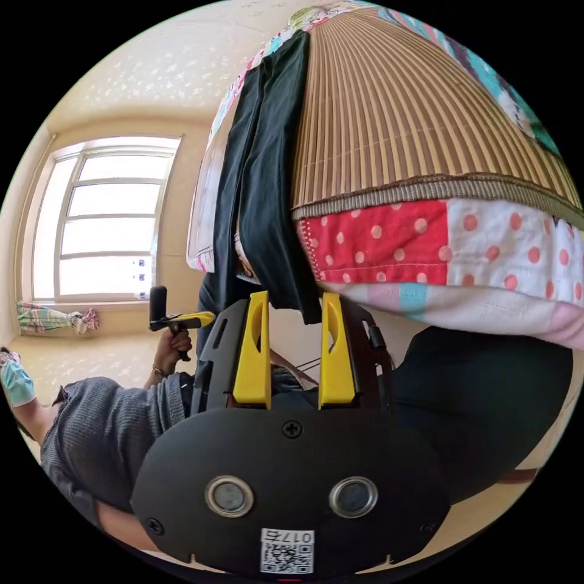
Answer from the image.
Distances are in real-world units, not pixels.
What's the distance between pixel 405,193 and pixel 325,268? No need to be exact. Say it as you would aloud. nine centimetres
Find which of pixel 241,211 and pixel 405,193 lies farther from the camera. pixel 241,211
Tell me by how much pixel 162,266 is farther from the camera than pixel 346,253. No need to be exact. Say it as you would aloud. one hundred twenty-six centimetres
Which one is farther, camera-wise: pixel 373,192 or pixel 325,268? pixel 325,268
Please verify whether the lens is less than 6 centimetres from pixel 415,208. nope
